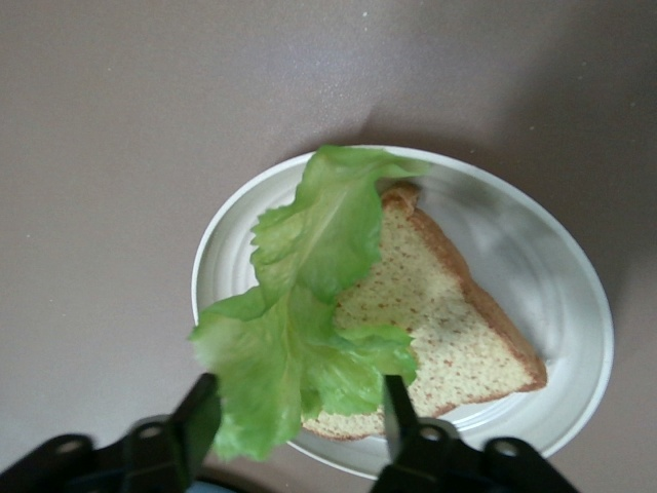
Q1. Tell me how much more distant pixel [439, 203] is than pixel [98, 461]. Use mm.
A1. 59 millimetres.

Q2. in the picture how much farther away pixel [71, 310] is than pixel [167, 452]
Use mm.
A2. 197 millimetres.

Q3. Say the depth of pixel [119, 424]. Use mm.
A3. 357 millimetres.

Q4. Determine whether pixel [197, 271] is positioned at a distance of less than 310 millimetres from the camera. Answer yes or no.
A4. Yes.

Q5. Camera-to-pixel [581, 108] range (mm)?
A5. 150 millimetres.

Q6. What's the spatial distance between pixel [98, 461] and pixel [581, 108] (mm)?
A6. 198 millimetres.

